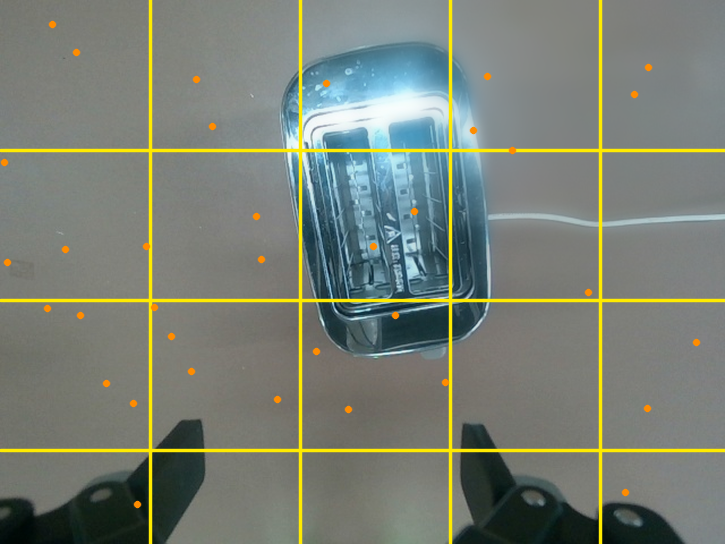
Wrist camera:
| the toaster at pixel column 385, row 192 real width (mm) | 153 |
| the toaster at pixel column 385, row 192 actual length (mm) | 245 |
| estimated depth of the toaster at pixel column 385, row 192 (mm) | 356 |
